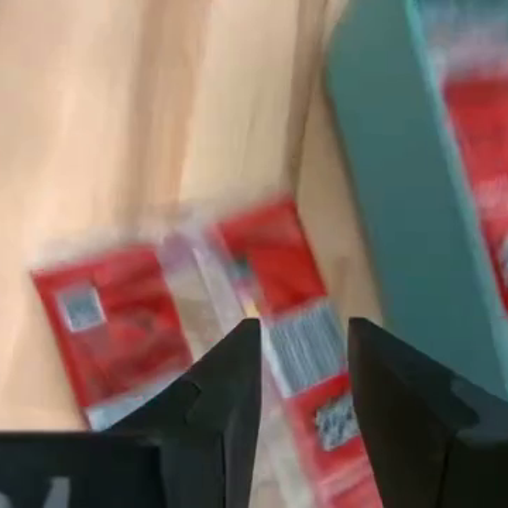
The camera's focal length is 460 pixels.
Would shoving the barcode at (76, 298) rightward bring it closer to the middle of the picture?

yes

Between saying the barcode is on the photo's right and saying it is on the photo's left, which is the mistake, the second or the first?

the first

